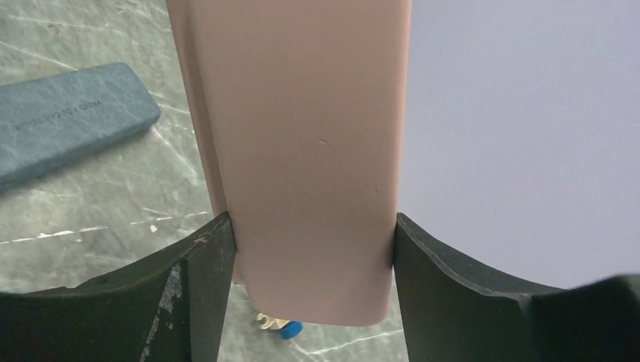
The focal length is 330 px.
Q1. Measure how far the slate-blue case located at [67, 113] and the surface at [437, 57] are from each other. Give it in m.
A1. ~0.547 m

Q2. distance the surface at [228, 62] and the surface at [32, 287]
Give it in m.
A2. ~0.272 m

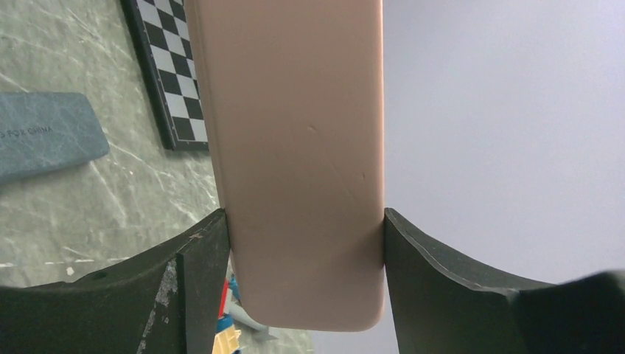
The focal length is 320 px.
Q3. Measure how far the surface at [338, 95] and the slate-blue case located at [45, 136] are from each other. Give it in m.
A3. ~0.287 m

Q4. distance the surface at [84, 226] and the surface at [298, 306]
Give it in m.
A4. ~0.276 m

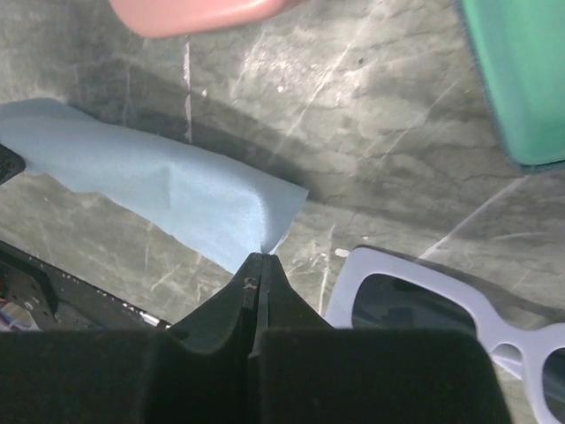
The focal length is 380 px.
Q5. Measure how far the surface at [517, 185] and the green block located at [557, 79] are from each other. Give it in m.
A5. ~0.040 m

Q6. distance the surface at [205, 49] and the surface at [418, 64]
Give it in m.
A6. ~0.082 m

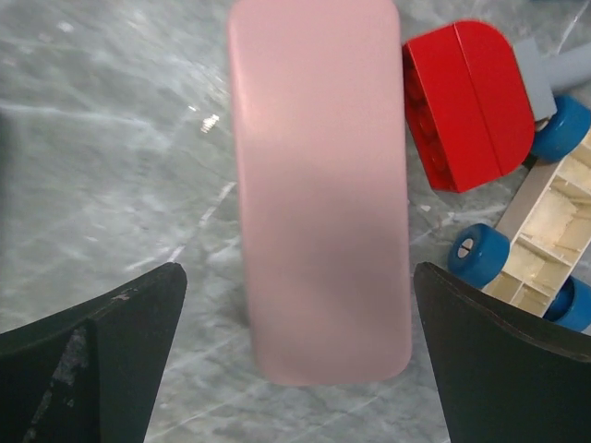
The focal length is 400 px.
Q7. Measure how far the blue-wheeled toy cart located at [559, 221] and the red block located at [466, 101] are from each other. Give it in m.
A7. ~0.080 m

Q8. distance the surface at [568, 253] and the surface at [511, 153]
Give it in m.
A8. ~0.059 m

